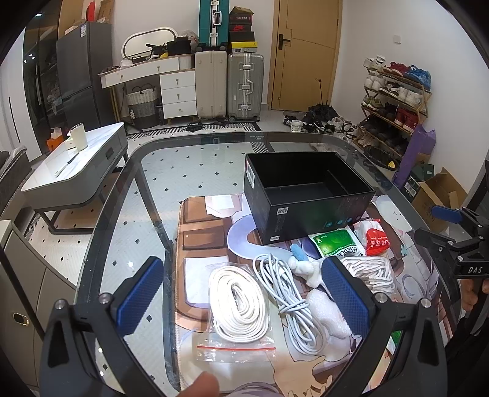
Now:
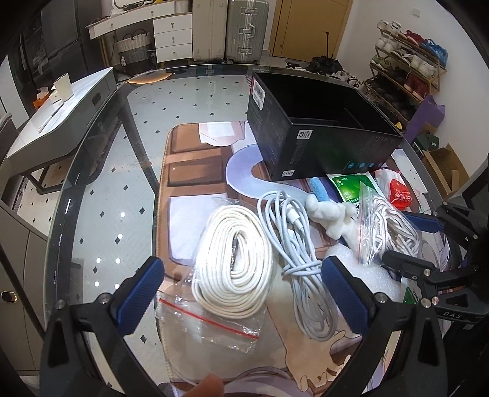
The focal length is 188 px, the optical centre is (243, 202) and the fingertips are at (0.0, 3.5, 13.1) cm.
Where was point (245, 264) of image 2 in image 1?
[246, 304]
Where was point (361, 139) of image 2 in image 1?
[334, 203]
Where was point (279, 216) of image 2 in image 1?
[271, 271]
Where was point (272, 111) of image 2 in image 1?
[259, 192]
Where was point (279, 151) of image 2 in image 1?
[265, 223]
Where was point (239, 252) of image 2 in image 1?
[239, 297]
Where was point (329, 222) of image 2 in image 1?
[307, 275]
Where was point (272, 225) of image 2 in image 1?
[266, 278]
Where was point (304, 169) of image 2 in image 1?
[289, 232]
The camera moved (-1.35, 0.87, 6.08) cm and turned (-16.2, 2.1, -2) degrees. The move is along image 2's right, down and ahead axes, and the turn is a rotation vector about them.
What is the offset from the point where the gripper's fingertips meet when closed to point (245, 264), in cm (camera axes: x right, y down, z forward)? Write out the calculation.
Same point in image 1: (246, 304)
Lens distortion: too large to triangulate
Depth: about 13.2 cm
Right of the camera: about 0.1 cm
Down from the camera: about 4.5 cm
From the fingertips = (right, down, depth) - fingertips = (0.1, 4.5, 13.2) - (0.0, 3.5, 13.1) = (0.1, 1.0, 0.1) cm
If I closed now, would that point be between the fingertips? maybe
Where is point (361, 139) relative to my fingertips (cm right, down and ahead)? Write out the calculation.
Same point in image 1: (334, 203)
Lens distortion: too large to triangulate
Depth: about 15.8 cm
Right of the camera: about 12.2 cm
Down from the camera: about -6.6 cm
From the fingertips = (right, down, depth) - fingertips = (12.2, -6.6, 15.8) - (0.0, 3.5, 13.1) = (12.2, -10.1, 2.7) cm
If I closed now, would that point be between the fingertips? no
